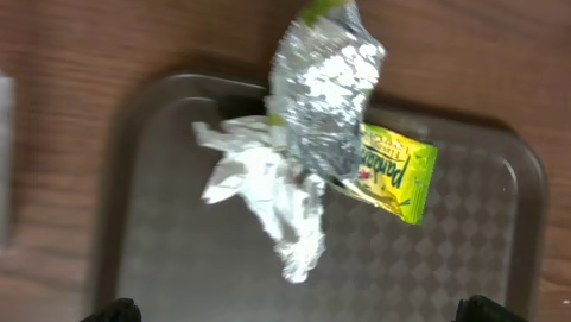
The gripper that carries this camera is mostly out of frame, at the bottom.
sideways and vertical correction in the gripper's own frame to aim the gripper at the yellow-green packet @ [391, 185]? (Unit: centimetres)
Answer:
Right: 6.4 centimetres, then down: 4.4 centimetres
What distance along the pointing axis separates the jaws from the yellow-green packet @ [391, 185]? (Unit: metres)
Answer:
0.160 metres
